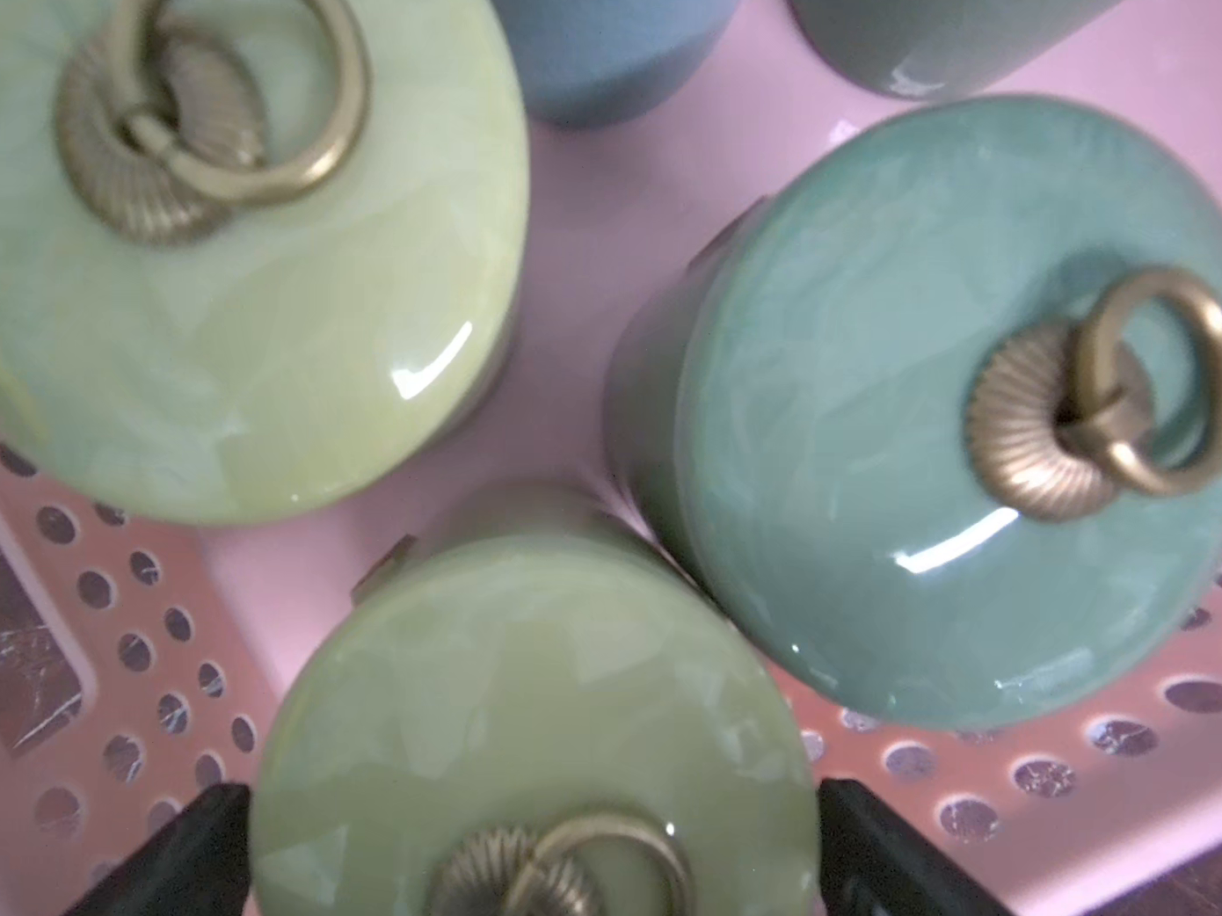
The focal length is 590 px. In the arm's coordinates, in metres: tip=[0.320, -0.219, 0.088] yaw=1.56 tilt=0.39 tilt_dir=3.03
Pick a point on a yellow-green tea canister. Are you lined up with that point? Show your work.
Yellow-green tea canister: pixel (513, 678)
Where the gripper would land: (533, 805)
Offset right in the picture ≈ -0.002 m
Offset up in the picture ≈ 0.028 m
Picture right, in the arm's axes = (cos(yaw), sin(yaw)) = (cos(1.56), sin(1.56)) = (0.011, 1.000)
Picture up, in the arm's axes = (-sin(yaw), cos(yaw)) = (-1.000, 0.011)
Move = offset right * picture right + offset up * picture up = -0.002 * (0.011, 1.000) + 0.028 * (-1.000, 0.011) = (-0.028, -0.002) m
Goal = tip + move = (0.320, -0.219) + (-0.028, -0.002) = (0.292, -0.221) m
Distance to move = sqrt((-0.028)^2 + (-0.002)^2) = 0.028 m
Lined up (within 0.02 m)? 0.028 >= 0.02, so no
